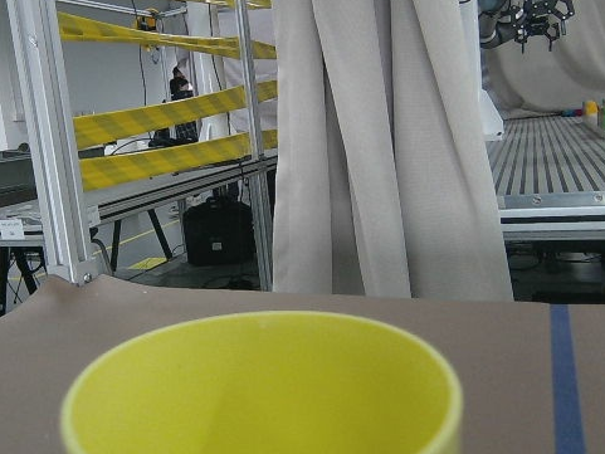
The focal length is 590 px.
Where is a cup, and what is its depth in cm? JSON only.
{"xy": [259, 403], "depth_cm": 15.3}
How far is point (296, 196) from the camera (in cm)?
97.6
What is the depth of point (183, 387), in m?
0.15
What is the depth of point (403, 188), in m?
0.91
